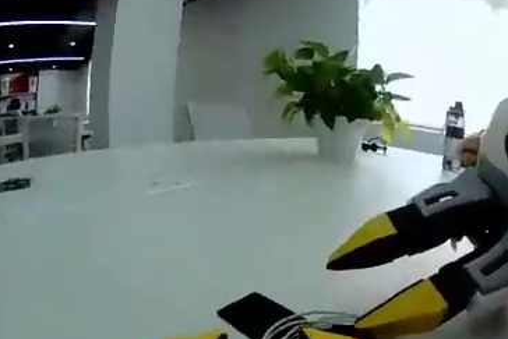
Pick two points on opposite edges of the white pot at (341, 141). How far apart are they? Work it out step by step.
True size ≈ 12.4 cm
Edges: (317, 137), (360, 143)
Apparent size = sqrt((360 - 317)^2 + (143 - 137)^2) = 43 px
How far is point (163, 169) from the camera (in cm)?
57.7
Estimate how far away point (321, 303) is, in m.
0.183
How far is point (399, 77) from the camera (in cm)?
70.9
